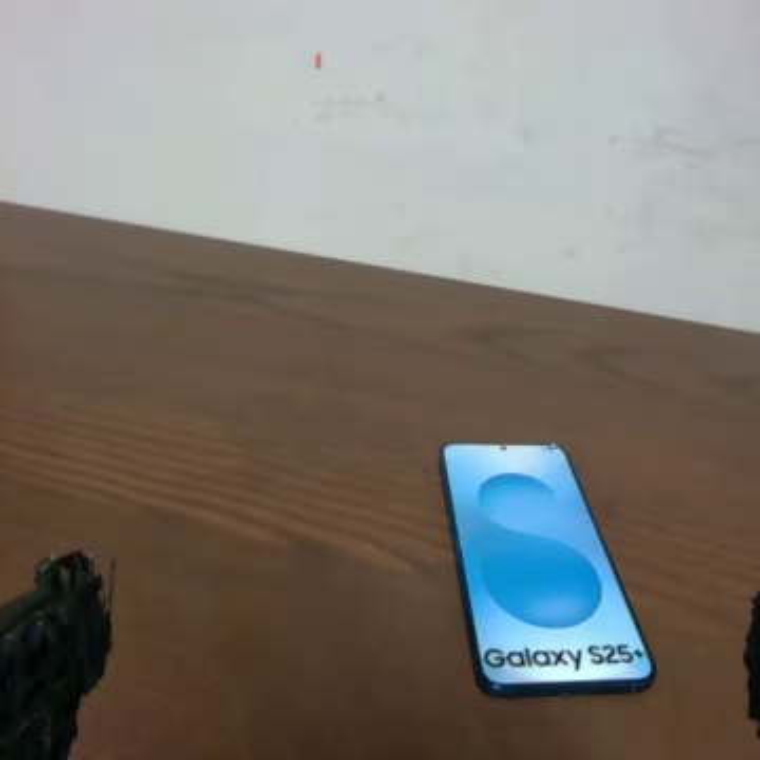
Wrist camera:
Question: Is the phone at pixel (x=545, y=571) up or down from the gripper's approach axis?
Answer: down

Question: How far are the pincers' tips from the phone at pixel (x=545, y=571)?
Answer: 239 mm

